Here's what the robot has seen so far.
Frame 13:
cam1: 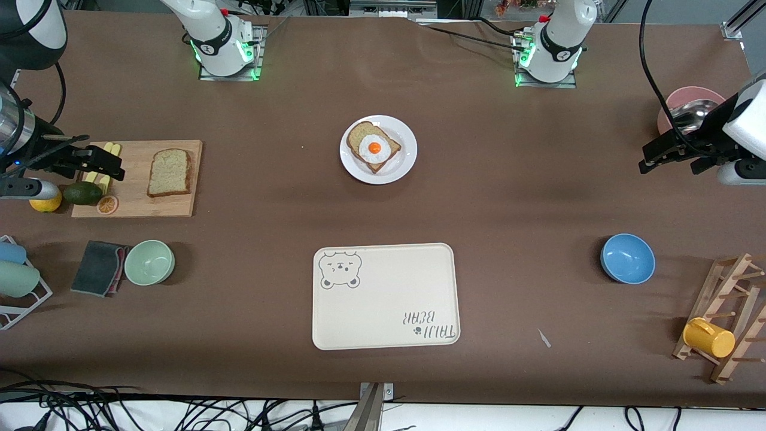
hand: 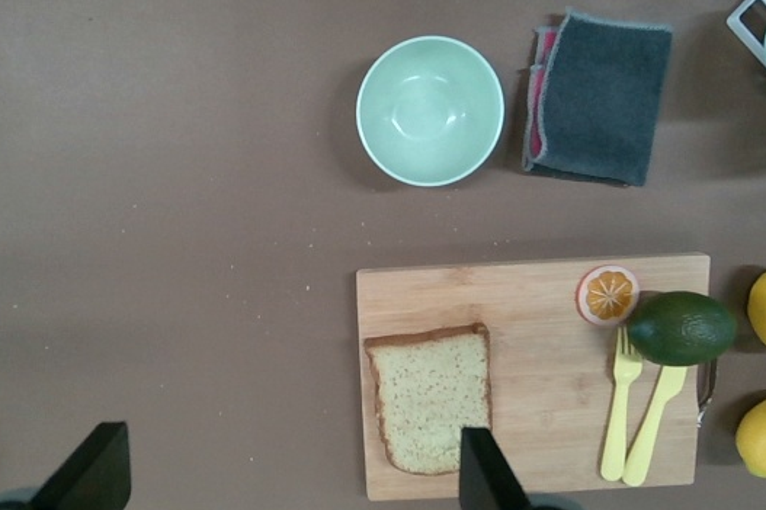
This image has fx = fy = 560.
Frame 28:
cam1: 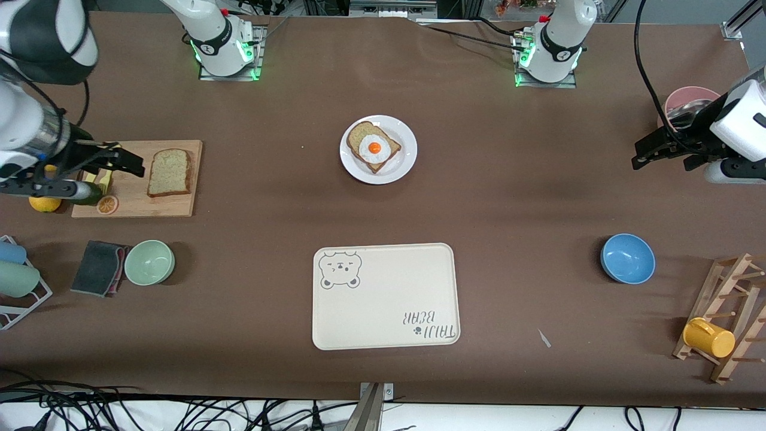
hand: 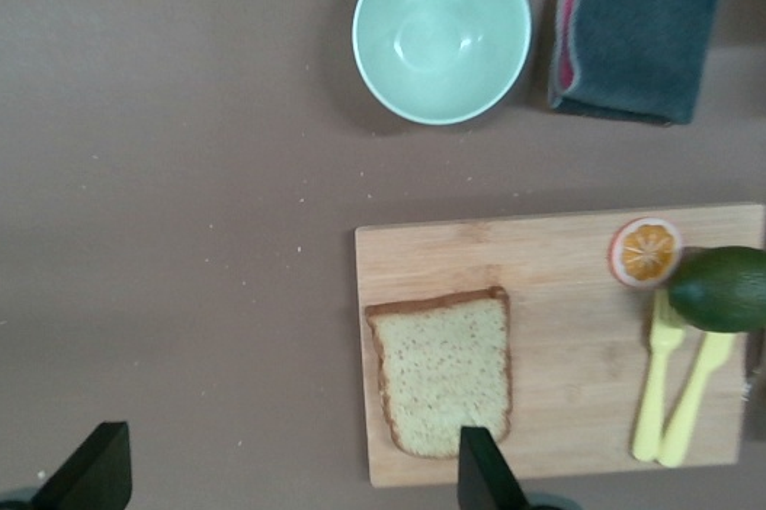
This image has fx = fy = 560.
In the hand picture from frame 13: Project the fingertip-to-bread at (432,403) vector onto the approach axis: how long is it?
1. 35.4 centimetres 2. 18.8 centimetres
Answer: 1. 35.4 centimetres
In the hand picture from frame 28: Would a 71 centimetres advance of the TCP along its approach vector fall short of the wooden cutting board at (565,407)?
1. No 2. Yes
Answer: 1. No
